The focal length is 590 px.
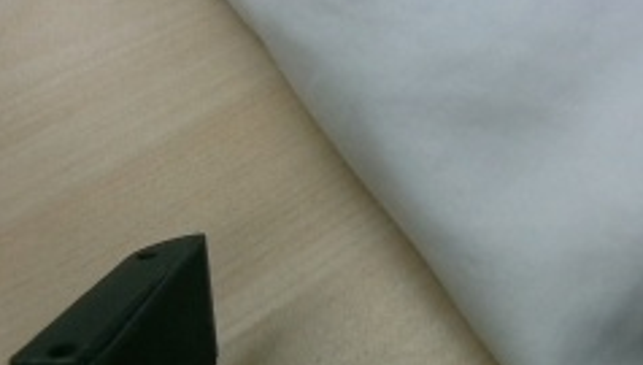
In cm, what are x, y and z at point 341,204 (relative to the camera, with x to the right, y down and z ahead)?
(0.5, 0.5, 12.7)

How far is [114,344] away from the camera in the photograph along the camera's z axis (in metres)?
0.068

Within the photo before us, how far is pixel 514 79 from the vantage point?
0.373 feet

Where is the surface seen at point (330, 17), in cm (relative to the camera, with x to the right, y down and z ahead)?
(0.2, -3.5, 12.7)

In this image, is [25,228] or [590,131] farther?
[25,228]

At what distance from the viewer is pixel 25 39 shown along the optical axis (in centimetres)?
17.0

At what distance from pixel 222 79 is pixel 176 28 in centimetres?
2.4

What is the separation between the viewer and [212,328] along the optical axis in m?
0.100

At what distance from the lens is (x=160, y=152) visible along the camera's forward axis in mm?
141

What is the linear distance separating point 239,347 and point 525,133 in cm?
6.8

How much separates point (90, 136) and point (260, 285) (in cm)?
6.0

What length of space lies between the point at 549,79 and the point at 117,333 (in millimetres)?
91

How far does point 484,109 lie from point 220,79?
70 millimetres

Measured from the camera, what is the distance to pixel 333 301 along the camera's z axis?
115mm

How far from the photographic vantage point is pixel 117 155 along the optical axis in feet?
0.470

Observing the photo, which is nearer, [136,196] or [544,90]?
[544,90]

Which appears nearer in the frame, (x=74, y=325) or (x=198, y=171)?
(x=74, y=325)

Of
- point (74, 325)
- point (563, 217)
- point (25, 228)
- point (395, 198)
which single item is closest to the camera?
point (74, 325)

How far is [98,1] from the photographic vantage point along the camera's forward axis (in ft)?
0.571

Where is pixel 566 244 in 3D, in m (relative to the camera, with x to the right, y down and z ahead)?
(0.040, 0.010, 0.091)

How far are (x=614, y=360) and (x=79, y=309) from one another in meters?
0.075

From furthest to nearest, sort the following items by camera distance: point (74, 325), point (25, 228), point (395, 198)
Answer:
point (25, 228), point (395, 198), point (74, 325)

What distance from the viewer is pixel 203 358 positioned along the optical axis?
0.312ft
